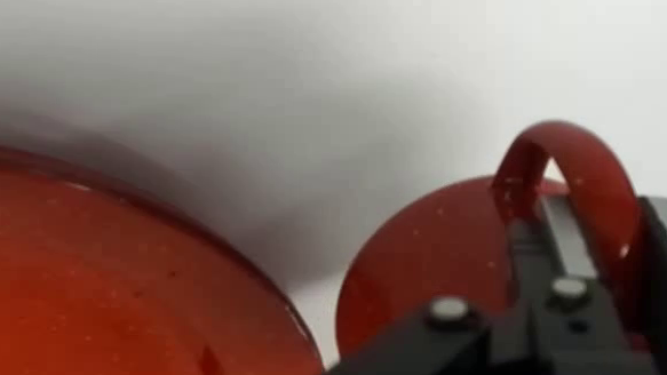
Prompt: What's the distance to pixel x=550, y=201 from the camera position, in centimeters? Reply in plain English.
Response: Around 16.3cm.

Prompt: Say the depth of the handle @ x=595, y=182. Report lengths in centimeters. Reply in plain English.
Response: It's about 15.5cm away.

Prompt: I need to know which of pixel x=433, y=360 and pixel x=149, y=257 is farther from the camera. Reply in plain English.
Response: Pixel x=149, y=257, I'd say.

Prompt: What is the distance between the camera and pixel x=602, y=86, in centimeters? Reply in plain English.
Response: About 26.7cm.

